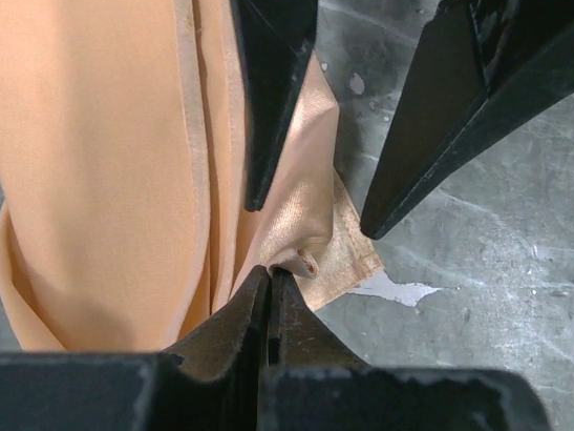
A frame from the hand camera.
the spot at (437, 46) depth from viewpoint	0.125 m
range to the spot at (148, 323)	0.191 m
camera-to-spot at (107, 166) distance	0.190 m
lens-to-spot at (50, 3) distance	0.188 m
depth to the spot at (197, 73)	0.185 m
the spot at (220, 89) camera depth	0.183 m
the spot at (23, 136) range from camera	0.189 m
